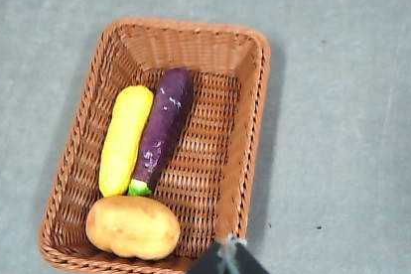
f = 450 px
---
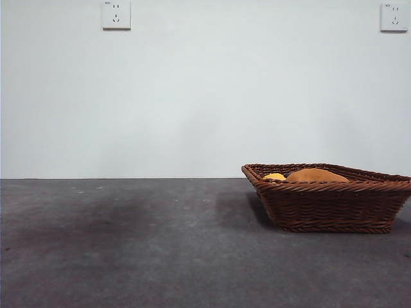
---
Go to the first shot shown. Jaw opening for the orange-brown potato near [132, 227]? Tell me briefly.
0.059 meters wide.
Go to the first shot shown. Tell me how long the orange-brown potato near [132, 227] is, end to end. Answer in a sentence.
It's 0.092 meters long.
